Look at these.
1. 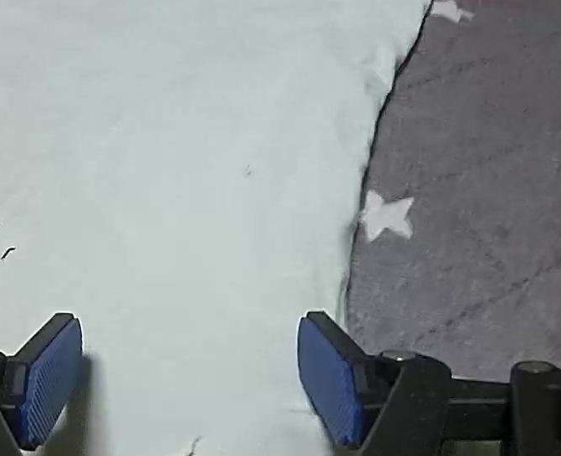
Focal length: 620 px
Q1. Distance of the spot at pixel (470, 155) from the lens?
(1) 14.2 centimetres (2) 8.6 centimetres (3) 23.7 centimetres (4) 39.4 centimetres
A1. 3

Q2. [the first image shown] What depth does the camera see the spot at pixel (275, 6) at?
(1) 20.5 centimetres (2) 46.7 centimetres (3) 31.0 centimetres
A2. 3

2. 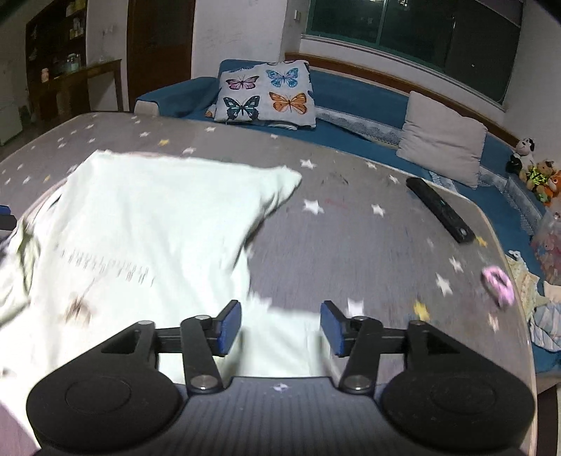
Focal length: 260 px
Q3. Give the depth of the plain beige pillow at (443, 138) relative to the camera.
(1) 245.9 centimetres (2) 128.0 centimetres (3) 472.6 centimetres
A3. 2

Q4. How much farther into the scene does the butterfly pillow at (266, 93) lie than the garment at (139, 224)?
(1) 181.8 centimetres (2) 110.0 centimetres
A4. 2

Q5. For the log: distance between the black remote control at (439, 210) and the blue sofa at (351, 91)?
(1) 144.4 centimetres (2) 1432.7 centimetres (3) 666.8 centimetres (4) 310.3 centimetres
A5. 1

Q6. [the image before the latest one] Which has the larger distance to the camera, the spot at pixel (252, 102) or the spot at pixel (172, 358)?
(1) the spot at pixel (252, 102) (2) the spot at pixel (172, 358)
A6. 1

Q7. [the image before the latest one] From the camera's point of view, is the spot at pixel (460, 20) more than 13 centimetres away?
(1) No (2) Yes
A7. 2

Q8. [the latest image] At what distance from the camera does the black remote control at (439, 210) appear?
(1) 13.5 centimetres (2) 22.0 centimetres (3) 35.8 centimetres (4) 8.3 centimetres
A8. 3

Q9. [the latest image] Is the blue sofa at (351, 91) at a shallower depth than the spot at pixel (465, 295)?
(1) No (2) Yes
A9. 1

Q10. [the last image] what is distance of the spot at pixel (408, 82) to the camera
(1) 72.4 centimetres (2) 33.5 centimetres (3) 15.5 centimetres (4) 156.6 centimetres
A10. 4

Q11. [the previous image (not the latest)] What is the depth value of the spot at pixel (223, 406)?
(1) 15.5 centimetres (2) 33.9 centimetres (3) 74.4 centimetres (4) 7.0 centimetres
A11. 1

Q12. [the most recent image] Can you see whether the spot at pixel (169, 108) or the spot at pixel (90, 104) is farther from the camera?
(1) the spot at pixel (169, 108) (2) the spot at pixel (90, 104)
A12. 2

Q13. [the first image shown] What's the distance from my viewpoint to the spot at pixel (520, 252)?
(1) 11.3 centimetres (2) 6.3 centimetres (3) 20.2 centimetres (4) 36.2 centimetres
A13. 3

